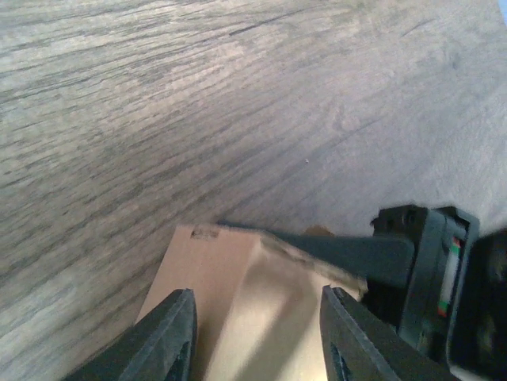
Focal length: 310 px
fingertip approach distance the box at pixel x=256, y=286 (meters) = 0.007
